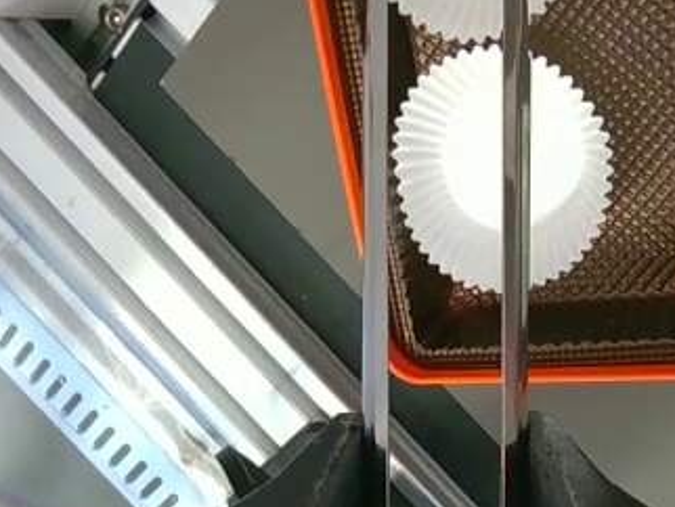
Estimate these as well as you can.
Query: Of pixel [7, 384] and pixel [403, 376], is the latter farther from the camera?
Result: No.
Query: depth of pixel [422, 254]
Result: 0.272m.
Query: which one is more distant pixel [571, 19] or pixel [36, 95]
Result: Pixel [36, 95].
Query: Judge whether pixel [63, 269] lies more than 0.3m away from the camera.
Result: Yes.
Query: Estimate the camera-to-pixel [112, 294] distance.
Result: 0.373m.
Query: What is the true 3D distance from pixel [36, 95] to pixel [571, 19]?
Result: 0.226m.
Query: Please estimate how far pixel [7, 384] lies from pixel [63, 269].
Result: 0.076m.
